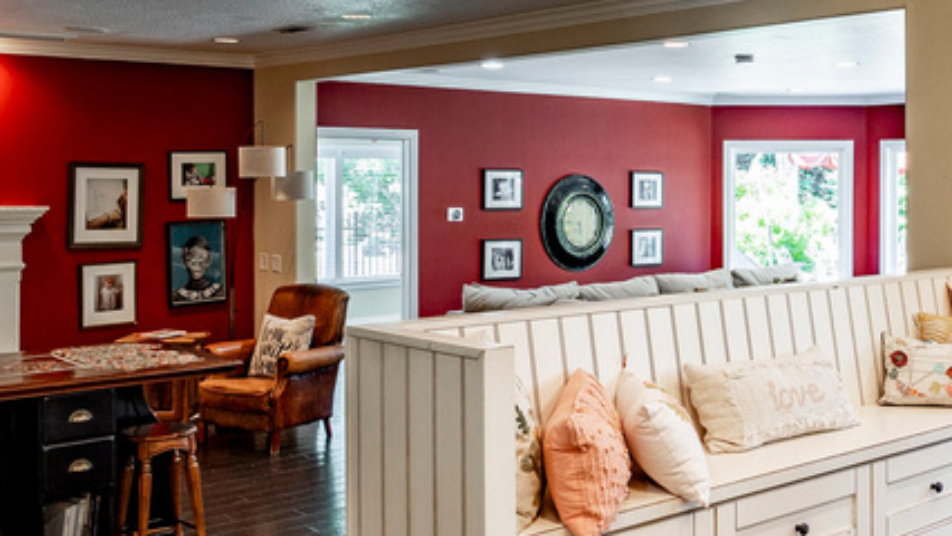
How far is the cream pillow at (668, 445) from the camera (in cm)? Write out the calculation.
Edge pixels: (629, 370), (691, 503)
Real span ≈ 40.4 cm
Span in the image = √((691 - 629)² + (503 - 370)²) = 147 px
Focal length ≈ 1140 px
Distance = focal length × real span / span in the image = 1140 × 40.4 / 147 = 313.3 cm
